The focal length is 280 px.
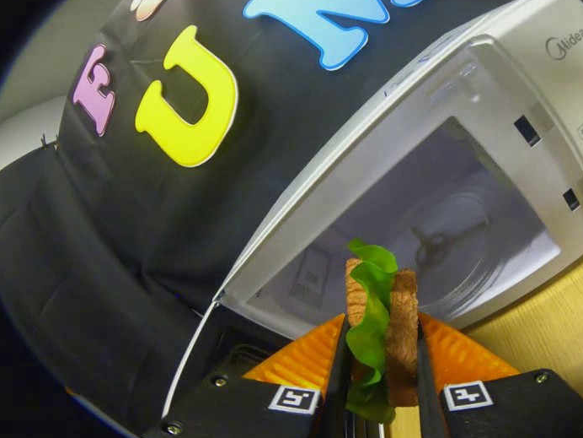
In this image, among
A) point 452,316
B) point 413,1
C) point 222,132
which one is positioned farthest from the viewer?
point 222,132

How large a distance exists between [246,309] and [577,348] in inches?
11.61

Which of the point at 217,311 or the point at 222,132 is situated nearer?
the point at 217,311

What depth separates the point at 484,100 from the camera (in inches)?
3.61

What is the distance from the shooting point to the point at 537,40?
5.3 centimetres

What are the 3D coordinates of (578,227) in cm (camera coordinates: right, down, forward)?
(19.9, 1.2, 11.1)

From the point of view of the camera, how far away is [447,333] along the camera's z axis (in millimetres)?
100

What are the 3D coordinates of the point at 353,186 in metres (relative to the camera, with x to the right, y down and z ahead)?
(0.033, -0.019, 0.141)

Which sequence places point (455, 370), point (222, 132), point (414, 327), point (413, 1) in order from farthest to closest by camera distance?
point (222, 132)
point (413, 1)
point (414, 327)
point (455, 370)

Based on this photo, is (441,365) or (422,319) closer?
(441,365)

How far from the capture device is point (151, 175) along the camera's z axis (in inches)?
26.09

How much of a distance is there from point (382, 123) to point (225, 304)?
22.3cm

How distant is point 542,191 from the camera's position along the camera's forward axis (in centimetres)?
11.1

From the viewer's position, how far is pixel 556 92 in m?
0.06

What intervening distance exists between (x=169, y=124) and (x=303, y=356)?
2.090 feet

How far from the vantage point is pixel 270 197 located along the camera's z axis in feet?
1.88

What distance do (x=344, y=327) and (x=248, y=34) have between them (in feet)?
1.87

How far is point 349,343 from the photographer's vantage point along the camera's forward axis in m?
0.11

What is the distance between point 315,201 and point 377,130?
0.190ft

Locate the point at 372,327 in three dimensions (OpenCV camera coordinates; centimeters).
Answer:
(3.3, 5.7, 11.0)

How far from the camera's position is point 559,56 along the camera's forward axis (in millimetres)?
51

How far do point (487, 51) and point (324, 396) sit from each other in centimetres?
17.2

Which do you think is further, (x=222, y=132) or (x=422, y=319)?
(x=222, y=132)
